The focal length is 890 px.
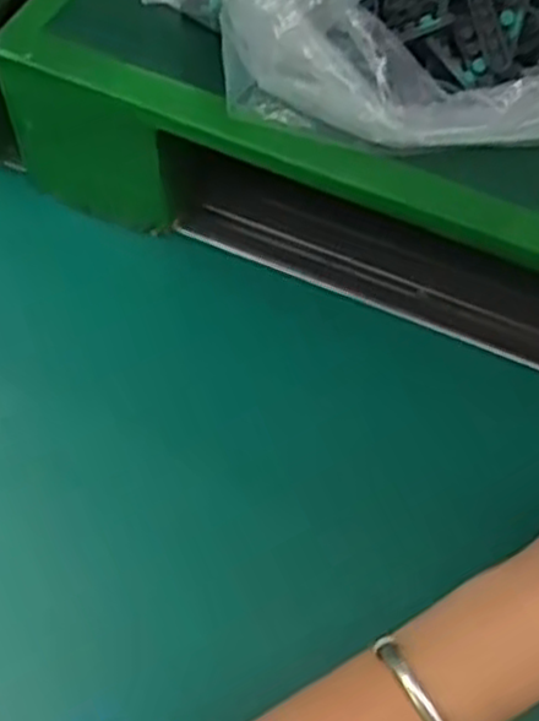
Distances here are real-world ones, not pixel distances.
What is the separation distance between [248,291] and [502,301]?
14.7cm

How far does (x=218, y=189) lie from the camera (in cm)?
54.6

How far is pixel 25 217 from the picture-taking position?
0.537 metres

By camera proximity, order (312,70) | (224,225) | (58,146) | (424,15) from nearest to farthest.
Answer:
1. (312,70)
2. (424,15)
3. (58,146)
4. (224,225)

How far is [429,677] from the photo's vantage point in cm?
31.2

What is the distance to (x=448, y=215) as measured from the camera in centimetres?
40.6

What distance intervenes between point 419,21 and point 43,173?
0.230 m

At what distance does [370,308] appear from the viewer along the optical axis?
0.512 meters

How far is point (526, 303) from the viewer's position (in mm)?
497

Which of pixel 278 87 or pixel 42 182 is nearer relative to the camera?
pixel 278 87

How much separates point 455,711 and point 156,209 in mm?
313

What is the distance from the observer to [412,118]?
41.6cm

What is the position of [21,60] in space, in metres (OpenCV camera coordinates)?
(-0.123, -0.148, 0.448)

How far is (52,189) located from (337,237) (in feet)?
0.562

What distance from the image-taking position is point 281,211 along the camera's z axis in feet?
1.782

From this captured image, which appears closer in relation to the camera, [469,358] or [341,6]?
[341,6]

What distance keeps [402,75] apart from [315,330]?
0.160 meters

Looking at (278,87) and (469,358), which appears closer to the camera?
(278,87)

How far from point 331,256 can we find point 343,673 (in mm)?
262

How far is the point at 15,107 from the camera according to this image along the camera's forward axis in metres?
0.480

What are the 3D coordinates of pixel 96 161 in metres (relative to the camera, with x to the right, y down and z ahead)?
(-0.094, -0.108, 0.488)

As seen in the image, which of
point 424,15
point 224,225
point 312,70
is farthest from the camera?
point 224,225

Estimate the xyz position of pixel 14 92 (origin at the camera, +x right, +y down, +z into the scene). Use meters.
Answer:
(-0.132, -0.139, 0.470)
